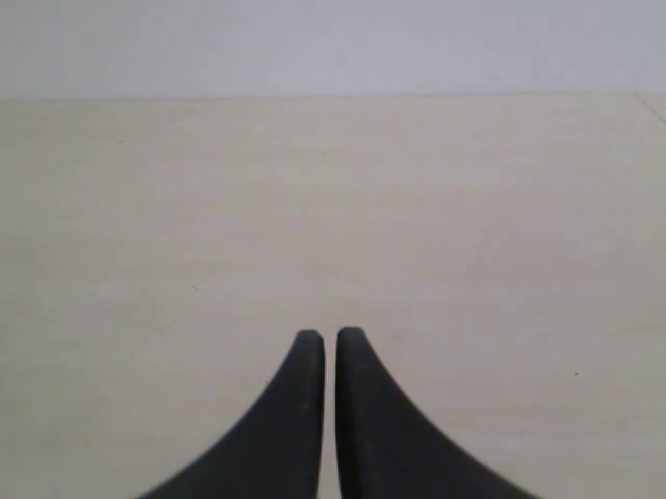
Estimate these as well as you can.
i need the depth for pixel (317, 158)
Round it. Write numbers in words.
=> fifty-four centimetres
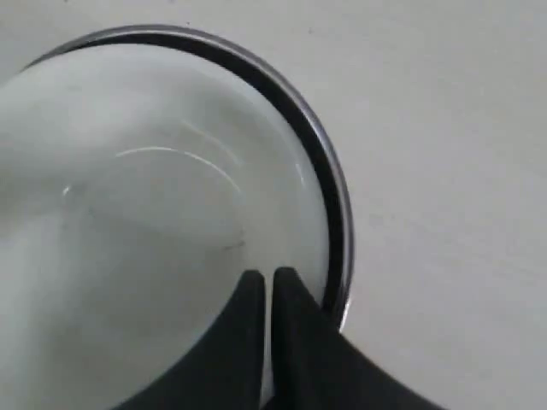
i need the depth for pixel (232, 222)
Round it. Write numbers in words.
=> eighteen centimetres
